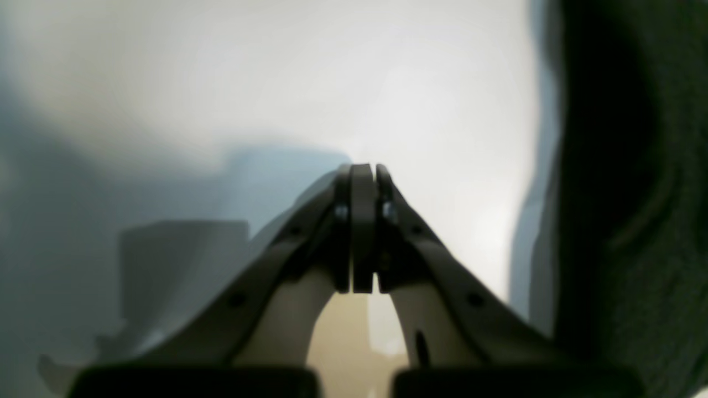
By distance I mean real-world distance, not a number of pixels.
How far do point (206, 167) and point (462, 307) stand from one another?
0.350 feet

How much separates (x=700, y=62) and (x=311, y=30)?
0.184 m

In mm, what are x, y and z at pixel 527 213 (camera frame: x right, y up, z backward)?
(80, -5, -144)

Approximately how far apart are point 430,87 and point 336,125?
45 millimetres

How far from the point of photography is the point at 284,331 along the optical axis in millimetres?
73

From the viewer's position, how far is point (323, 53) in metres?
0.123

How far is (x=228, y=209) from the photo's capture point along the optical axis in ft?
0.402

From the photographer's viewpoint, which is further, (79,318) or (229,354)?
(79,318)

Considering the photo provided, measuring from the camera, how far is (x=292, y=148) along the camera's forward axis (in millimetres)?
125

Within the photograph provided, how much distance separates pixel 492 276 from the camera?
14.5 cm

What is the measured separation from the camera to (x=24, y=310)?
11.7 cm

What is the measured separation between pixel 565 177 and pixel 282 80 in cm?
13.8

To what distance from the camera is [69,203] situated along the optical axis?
0.116 m

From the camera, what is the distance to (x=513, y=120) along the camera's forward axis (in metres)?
0.138

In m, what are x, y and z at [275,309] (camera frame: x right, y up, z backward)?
(-0.019, -0.024, -0.067)

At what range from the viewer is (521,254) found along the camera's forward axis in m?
0.146

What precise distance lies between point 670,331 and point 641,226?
0.197ft

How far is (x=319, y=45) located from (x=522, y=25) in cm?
9.2

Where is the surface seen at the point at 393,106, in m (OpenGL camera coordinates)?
(0.014, 0.042, -0.130)

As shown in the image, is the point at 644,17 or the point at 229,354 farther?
the point at 644,17
